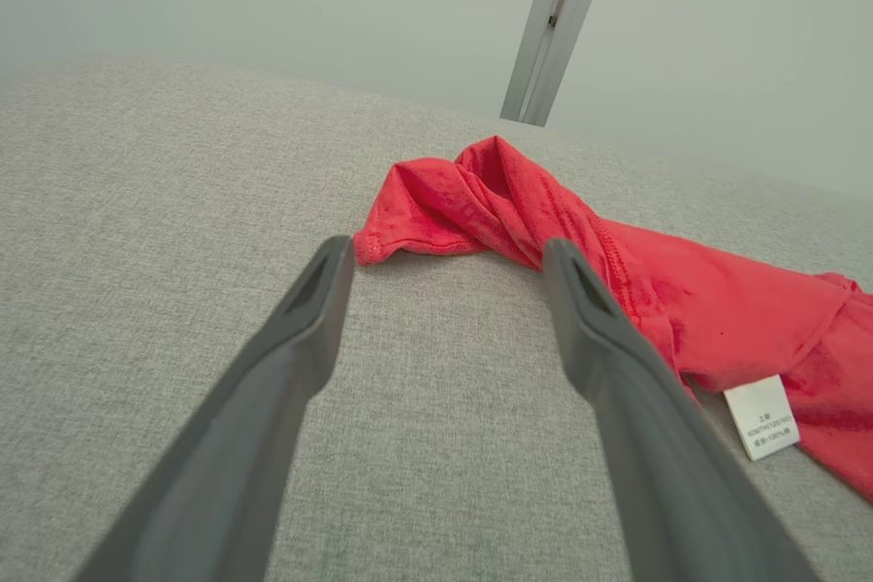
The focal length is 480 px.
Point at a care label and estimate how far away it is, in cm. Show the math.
Location: (759, 405)
Endpoints: (751, 383), (776, 450)
Span in pixels = sqrt((776 - 751)**2 + (450 - 383)**2) = 72 px
True span ~ 3.1 cm
Distance = focal length * true span / span in pixels = 480 * 3.1 / 72 = 20.7 cm
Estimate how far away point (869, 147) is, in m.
0.82
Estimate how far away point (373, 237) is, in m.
0.24
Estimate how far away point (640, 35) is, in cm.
71.7
